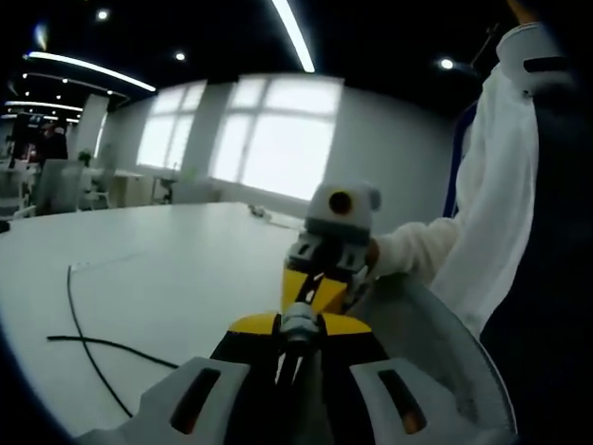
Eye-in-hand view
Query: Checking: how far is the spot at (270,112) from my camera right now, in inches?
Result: The depth is 94.3 in.
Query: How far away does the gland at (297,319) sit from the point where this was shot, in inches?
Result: About 3.8 in.
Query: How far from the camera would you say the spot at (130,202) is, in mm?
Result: 2297 mm, roughly.
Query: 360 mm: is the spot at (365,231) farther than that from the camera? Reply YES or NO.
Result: NO
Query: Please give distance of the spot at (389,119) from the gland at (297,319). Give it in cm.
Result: I'd say 263.5 cm.
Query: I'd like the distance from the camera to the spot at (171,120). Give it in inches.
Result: About 105.1 in.
